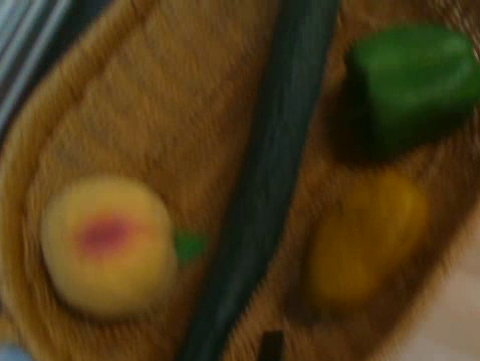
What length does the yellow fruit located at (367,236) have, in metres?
0.094 metres
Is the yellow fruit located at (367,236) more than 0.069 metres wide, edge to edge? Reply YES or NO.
NO
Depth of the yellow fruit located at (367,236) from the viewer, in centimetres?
34.1 centimetres
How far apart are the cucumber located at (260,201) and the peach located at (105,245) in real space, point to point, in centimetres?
9.2 centimetres
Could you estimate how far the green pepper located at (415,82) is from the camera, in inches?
14.5 inches
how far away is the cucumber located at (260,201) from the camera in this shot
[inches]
14.3 inches
